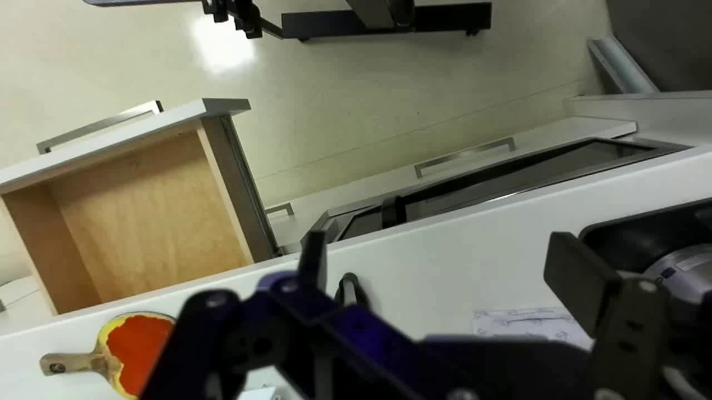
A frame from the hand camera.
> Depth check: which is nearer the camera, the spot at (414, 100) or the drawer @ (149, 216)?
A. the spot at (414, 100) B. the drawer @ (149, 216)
B
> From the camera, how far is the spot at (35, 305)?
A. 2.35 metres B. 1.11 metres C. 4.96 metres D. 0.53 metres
B
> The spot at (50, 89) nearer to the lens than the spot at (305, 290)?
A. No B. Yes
A
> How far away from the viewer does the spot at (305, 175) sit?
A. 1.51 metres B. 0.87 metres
A
